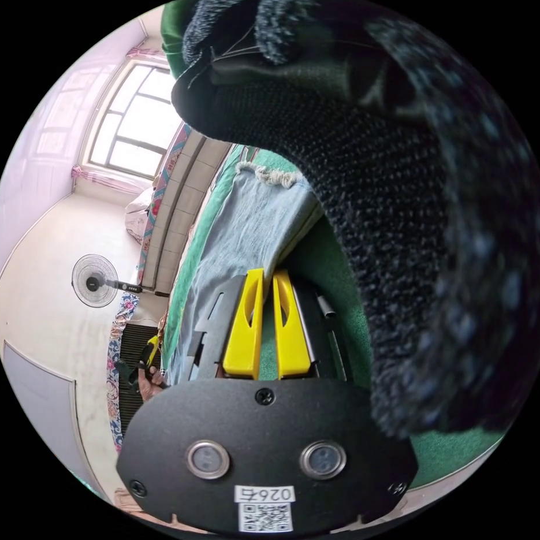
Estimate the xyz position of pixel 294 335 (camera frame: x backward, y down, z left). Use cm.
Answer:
(-7.2, 3.1, -1.1)

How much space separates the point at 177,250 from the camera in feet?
5.119

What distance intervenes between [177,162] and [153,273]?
125.2 cm

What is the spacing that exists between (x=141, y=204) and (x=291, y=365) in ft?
9.676

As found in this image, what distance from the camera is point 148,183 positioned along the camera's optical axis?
7.869 ft

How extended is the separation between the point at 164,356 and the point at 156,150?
351.9cm

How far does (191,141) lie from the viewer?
951mm

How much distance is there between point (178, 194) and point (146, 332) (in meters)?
1.432

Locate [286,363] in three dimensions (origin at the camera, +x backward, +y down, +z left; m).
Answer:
(-0.061, 0.039, -0.007)

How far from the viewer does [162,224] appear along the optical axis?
4.342 feet

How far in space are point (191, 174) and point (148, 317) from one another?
1.605 metres

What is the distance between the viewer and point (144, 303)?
1.624 m

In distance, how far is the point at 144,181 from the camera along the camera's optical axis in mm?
2402

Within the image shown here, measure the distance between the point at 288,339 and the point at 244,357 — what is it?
2.1 centimetres

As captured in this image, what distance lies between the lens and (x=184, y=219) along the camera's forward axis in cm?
137.8

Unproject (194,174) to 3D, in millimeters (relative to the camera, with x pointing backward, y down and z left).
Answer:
(-1147, -800, 631)

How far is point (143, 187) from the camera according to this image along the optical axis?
2.305 metres

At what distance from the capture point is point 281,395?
1.70 inches
